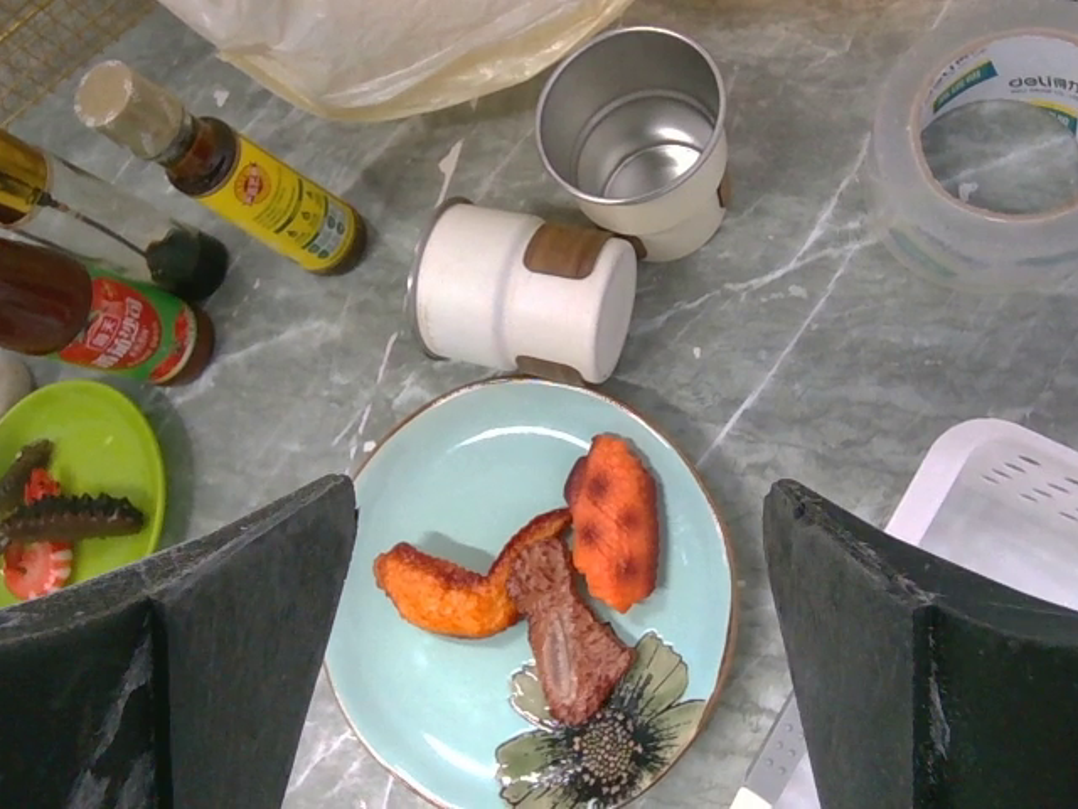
[request] If someone at the camera is told to take the leftmost of the two, which do they pick, the tape roll or the small bottle seen at 223,169?
[reply] The small bottle.
[request] Which half of a non-mirrored copy of this photo contains the small bottle seen at 223,169, right or left?
[reply] Left.
